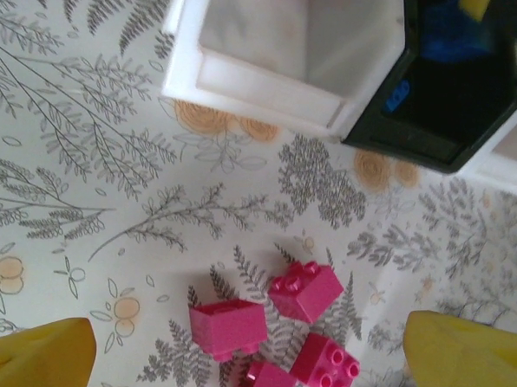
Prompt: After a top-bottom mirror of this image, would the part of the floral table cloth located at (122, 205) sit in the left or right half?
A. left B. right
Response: A. left

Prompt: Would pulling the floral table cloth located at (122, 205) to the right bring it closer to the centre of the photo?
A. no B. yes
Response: B. yes

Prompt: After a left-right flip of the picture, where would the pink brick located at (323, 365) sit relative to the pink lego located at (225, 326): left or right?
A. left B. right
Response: A. left

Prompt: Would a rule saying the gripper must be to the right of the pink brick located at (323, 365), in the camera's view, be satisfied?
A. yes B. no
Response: B. no

